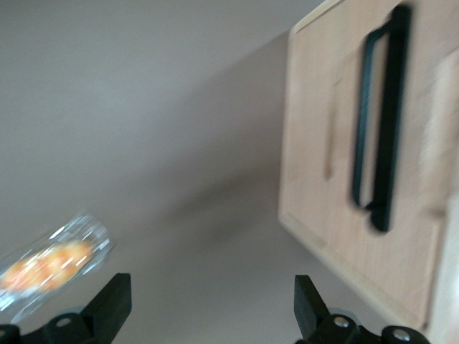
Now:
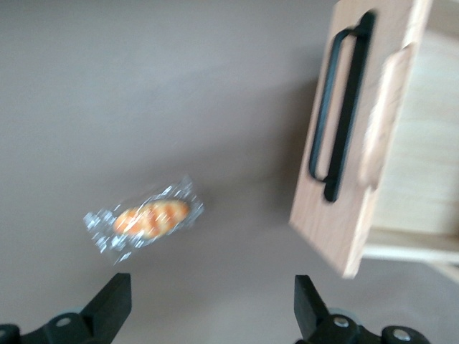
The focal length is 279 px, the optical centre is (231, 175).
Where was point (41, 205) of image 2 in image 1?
out of view
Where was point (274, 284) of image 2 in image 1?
[216, 315]
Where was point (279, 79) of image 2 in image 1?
[174, 82]
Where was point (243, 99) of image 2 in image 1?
[134, 111]
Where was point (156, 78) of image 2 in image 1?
[17, 102]
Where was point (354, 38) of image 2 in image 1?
moved
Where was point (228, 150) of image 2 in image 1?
[128, 173]
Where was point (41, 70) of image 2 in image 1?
out of view
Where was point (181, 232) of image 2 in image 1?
[90, 276]
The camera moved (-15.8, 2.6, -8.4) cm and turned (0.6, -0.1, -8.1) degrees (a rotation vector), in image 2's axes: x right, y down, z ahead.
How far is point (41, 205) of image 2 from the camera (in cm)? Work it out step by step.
Same point in image 1: out of view, so can't triangulate
Estimated depth ≈ 48.2 cm
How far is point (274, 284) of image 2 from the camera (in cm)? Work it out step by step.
Same point in image 1: (216, 315)
Lens distortion: small
Without the rotation = (216, 315) rotated by (-0.6, 0.1, 8.1) degrees = (197, 315)
Parallax in x = 197 − 274 = -77 px
Pixels from centre = 197 − 231 = -34 px
Depth = (focal length × move right − pixels from centre × move ahead) / parallax = (279 × (-15.8) − (-34) × (-8.4)) / (-77) = (-4408.2 − 285.6) / (-77) = -4693.8 / (-77) = 61.0 cm
